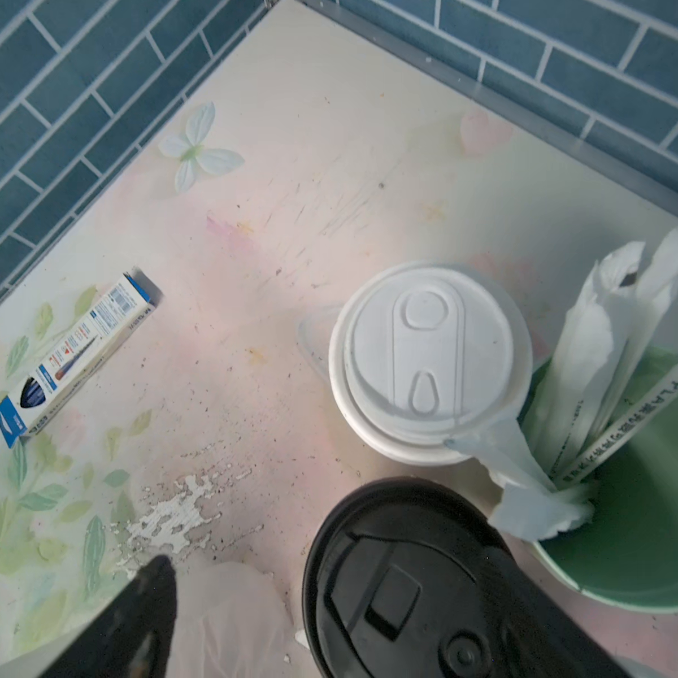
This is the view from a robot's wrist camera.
Operator: What's the grasp width for the white lid located at (430, 347)?
Options: 0.073 m | 0.137 m
Robot: 0.073 m
